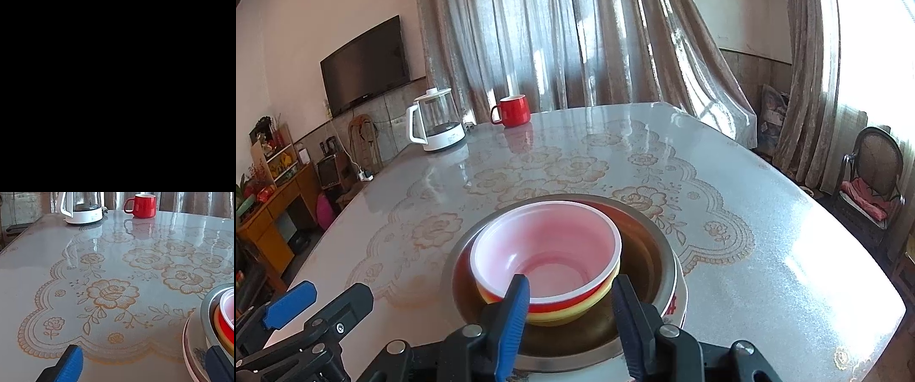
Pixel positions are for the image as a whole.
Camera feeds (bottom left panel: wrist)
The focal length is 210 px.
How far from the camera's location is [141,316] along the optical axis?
30.5cm

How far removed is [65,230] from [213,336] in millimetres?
592

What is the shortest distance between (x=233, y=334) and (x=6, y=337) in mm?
296

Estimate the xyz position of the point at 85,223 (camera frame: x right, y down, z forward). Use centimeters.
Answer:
(-11.2, -21.8, 68.5)

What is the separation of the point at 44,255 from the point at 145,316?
1.040ft

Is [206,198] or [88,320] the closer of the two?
[88,320]

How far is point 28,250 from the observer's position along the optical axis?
1.729 ft

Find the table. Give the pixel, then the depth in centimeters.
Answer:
(112,293), 35.3 centimeters

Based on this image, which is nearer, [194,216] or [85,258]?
[85,258]

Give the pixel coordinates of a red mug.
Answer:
(143,206)

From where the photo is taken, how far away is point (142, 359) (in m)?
0.240

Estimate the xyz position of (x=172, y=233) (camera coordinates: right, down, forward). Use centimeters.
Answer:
(17.0, -16.8, 60.9)

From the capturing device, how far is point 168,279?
0.388 m

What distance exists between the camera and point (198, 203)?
66.43 inches

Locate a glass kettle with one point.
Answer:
(82, 205)

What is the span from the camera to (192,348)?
20.1 centimetres

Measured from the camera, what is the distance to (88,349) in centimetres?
25.5

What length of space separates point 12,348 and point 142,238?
0.445m

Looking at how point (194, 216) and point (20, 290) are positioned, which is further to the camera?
point (194, 216)

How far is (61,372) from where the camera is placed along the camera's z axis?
0.281 feet
